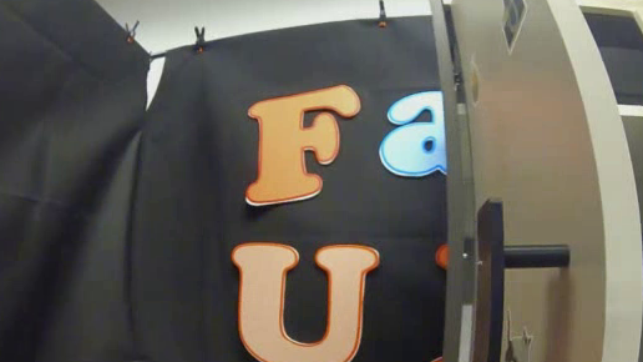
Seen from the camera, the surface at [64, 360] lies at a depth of 72.0 centimeters.
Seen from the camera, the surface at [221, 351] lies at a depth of 97.6 centimeters.
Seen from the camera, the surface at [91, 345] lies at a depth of 80.2 centimeters.
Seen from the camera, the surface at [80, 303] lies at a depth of 82.6 centimeters.
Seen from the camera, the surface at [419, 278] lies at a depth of 90.1 centimeters.
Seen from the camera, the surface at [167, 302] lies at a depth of 97.5 centimeters.
